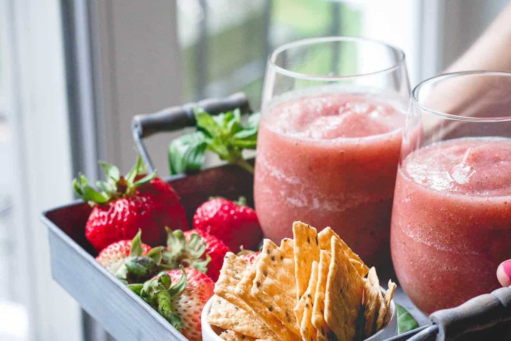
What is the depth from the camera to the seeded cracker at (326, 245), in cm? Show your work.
Opposite edges: (319, 231), (365, 276)
Physical span parallel to the image plane ≈ 3.4 cm
Span in pixels = √((365 - 319)² + (276 - 231)²) = 64 px
Focal length ≈ 1360 px
Depth = focal length · physical span / span in pixels = 1360 · 3.4 / 64 = 72.2 cm
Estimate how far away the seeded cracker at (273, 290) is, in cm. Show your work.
Opposite edges: (288, 239), (297, 340)
Physical span parallel to the image plane ≈ 5.3 cm
Span in pixels = √((297 - 288)² + (340 - 239)²) = 101 px
Depth = focal length · physical span / span in pixels = 1360 · 5.3 / 101 = 71.4 cm
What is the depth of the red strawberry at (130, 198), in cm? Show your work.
Opposite edges: (84, 231), (183, 207)
Physical span parallel to the image plane ≈ 6.3 cm
Span in pixels = √((183 - 84)² + (231 - 207)²) = 102 px
Depth = focal length · physical span / span in pixels = 1360 · 6.3 / 102 = 84.0 cm
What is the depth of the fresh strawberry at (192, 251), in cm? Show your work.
Opposite edges: (166, 232), (229, 251)
Physical span parallel to the image plane ≈ 3.9 cm
Span in pixels = √((229 - 166)² + (251 - 232)²) = 66 px
Depth = focal length · physical span / span in pixels = 1360 · 3.9 / 66 = 80.4 cm
